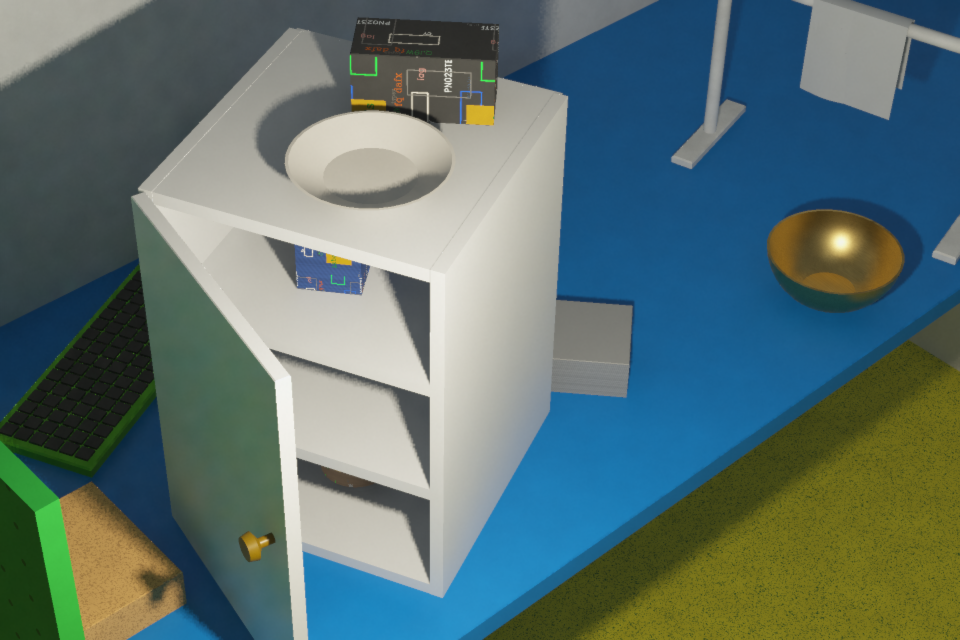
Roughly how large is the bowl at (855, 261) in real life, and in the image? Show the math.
Actual span ~ 15.8 cm
Opposite edges: (769, 261), (903, 261)
Span in pixels = 903 - 769 = 134 px
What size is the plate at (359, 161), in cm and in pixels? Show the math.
Actual span ~ 15.3 cm
Opposite edges: (285, 161), (454, 161)
Span in pixels = 454 - 285 = 169 px
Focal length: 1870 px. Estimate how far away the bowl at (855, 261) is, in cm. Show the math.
Distance = focal length * actual span / span in pixels = 1870 * 15.8 / 134 = 220.5 cm
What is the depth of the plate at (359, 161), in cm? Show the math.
Distance = focal length * actual span / span in pixels = 1870 * 15.3 / 169 = 169.3 cm
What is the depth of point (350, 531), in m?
1.929
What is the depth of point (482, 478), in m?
1.901
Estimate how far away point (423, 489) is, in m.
1.792
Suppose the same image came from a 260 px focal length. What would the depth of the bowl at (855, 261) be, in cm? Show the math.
Distance = focal length * actual span / span in pixels = 260 * 15.8 / 134 = 30.7 cm
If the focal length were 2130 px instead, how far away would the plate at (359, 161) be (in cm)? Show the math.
Distance = focal length * actual span / span in pixels = 2130 * 15.3 / 169 = 192.8 cm
